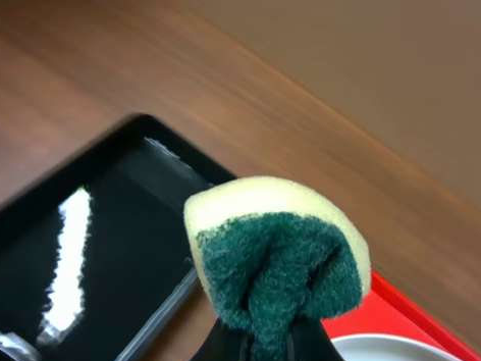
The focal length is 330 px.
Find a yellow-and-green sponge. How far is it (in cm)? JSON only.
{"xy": [280, 245], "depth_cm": 7.2}
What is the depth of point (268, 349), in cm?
7.2
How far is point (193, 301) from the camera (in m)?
0.352
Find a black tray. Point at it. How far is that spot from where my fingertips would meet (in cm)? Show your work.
Where the fingertips would meet: at (267, 301), depth ≈ 9.5 cm
Black tray: at (77, 245), depth ≈ 34.3 cm
Ahead = object depth − fingertip depth = 34.3 − 9.5 = 24.8 cm
Right of the fingertips ≈ -20.1 cm
Down from the fingertips ≈ 3.0 cm
Straight-line distance = √(ahead² + right² + down²) = √(24.8² + (-20.1)² + 3.0²) = 32.1 cm
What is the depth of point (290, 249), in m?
0.072
